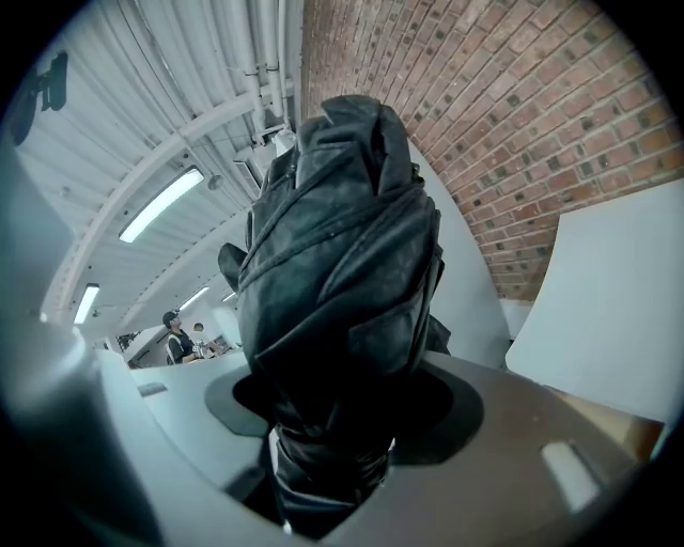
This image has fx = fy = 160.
1. Which is further into the scene, the spot at pixel column 426, row 180 or the spot at pixel column 199, row 268?
The spot at pixel column 199, row 268.
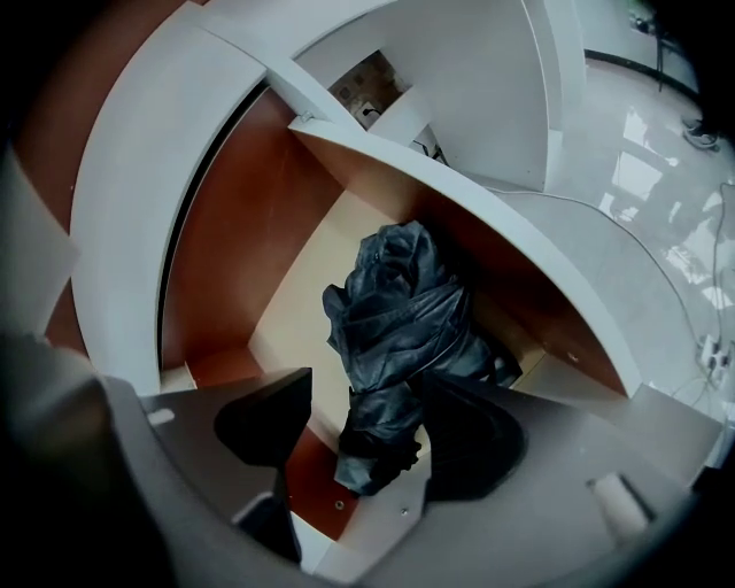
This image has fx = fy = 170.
2. Which is further into the scene, the spot at pixel column 221, row 209 or the spot at pixel column 236, row 354?
The spot at pixel column 236, row 354.
